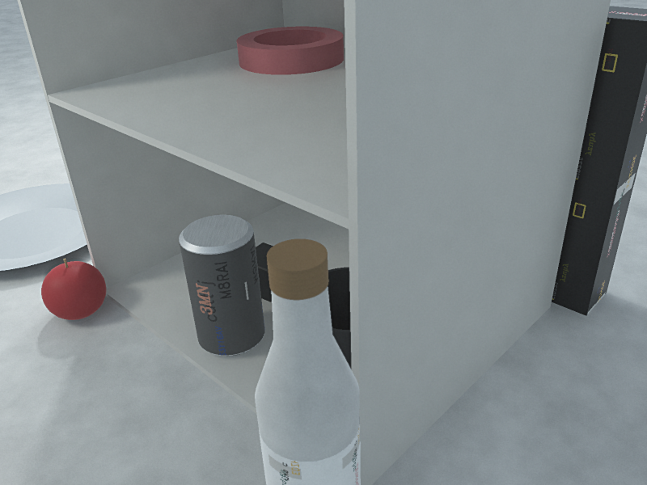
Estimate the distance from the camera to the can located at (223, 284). 51.6 cm
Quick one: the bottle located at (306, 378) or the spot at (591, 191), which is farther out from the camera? the spot at (591, 191)
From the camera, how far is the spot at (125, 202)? 65.0 cm
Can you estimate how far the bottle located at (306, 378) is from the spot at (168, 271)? 42.6 cm
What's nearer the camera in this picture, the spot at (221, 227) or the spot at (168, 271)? the spot at (221, 227)
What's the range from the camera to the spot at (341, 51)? 60.6 cm
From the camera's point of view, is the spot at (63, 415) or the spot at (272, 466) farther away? the spot at (63, 415)
